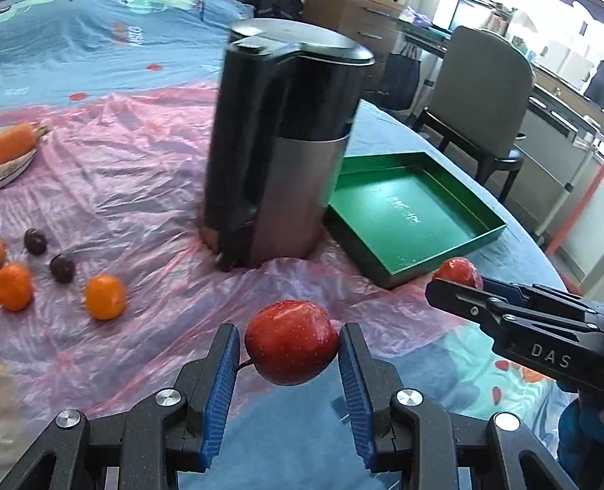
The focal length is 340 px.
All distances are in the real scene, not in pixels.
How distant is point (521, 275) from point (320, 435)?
397 millimetres

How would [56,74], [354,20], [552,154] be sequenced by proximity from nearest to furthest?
[56,74] < [552,154] < [354,20]

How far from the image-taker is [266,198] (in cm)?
30.1

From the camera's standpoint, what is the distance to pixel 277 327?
0.109 m

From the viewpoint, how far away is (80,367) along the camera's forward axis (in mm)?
221

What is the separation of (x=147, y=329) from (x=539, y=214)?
191.8 centimetres

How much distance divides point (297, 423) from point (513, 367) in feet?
0.878

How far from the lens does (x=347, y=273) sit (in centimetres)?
36.9

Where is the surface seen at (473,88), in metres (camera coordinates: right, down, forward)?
(0.657, -0.592, 1.069)

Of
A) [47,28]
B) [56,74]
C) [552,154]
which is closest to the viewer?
[56,74]

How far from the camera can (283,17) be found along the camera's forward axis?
1.507m

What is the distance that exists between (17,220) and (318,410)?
0.385m

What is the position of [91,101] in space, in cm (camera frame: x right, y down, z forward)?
(-38.7, -26.8, 50.1)

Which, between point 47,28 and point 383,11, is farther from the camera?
point 383,11

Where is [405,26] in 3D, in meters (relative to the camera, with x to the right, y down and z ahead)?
(0.527, -1.083, 1.381)

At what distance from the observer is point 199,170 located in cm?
41.8

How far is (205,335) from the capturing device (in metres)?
0.277

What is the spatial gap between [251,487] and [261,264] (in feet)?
0.715

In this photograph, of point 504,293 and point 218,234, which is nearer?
point 504,293

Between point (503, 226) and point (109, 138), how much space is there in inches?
25.14

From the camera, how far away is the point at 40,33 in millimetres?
671

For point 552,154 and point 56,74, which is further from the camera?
point 552,154

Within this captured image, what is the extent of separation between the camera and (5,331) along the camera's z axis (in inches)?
8.47
